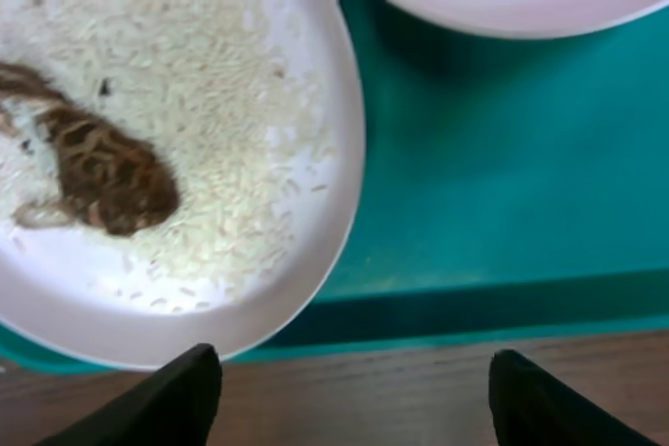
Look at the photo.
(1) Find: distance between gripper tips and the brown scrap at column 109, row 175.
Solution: 9.4 cm
